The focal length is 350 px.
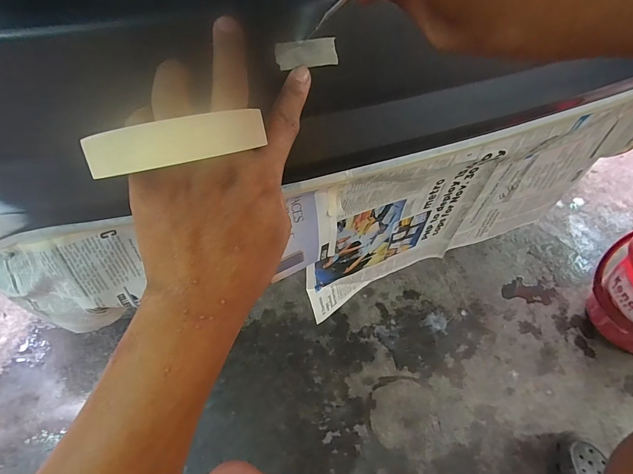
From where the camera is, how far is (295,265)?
0.448 meters

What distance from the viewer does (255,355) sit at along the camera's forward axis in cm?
86.4

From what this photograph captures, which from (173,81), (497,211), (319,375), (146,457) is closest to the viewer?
(146,457)

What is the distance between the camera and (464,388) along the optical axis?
80.1cm

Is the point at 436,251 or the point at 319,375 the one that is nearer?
the point at 436,251

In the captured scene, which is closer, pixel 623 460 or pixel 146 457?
pixel 146 457

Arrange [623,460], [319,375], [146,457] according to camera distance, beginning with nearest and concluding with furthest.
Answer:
[146,457], [623,460], [319,375]

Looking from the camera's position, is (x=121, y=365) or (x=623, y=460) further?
(x=623, y=460)

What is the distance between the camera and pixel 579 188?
1242 mm

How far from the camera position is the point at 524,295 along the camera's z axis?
96.1 centimetres

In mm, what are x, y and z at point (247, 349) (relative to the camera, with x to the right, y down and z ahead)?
(-175, 284, 879)

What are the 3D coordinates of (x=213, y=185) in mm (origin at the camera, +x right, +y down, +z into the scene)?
(-60, -30, 202)

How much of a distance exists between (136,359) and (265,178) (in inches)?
4.90

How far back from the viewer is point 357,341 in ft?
2.882

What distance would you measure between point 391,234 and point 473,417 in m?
0.515

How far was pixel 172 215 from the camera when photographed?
20.0 centimetres

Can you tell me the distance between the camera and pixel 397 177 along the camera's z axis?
0.393 m

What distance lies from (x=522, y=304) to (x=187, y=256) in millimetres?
972

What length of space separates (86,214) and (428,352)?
0.783m

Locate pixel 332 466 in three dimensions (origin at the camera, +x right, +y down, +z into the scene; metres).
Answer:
(0.031, 0.467, 0.708)

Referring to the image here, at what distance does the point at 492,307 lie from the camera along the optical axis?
93.7cm

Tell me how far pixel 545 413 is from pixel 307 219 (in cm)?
74.2

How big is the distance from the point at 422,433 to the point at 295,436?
0.272m
